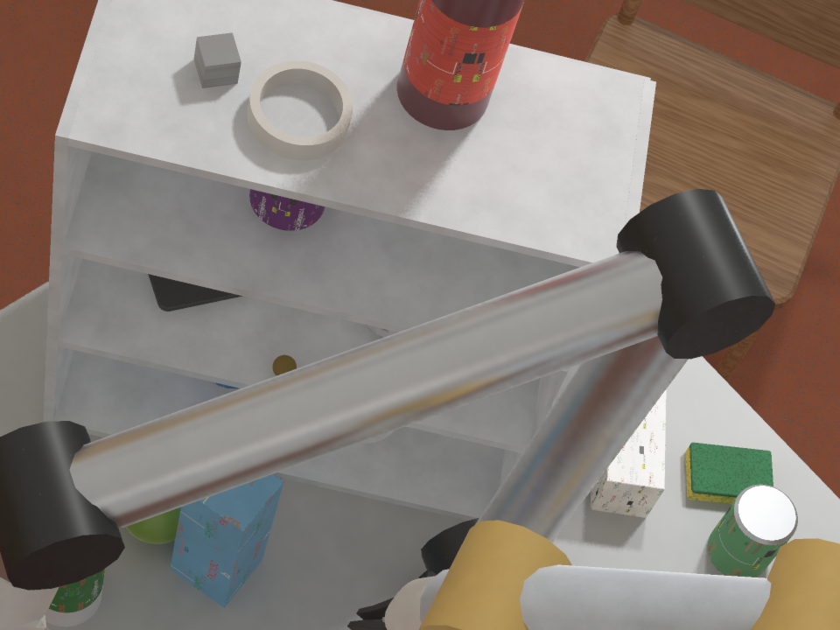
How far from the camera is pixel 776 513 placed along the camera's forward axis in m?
2.293

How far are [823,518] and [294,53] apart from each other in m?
0.917

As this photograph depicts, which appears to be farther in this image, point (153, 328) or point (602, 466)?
point (153, 328)

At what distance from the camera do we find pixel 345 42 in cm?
194.0

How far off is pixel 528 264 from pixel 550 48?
1.863m

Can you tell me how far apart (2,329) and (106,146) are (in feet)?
1.932

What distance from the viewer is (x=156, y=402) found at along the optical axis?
2338 millimetres

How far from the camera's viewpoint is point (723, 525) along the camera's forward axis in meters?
2.325

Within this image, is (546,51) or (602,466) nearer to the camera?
(602,466)

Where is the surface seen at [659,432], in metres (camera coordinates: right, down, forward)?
(0.274, 0.135, 2.356)

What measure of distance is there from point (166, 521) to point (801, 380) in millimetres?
1684

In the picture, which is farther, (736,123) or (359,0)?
(359,0)

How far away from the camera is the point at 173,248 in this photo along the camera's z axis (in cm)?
201.0

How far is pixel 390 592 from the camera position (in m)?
2.284

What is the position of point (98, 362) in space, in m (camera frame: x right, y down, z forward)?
(-0.367, 0.054, 2.350)

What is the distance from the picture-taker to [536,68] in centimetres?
196.4

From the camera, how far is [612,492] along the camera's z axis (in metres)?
2.336
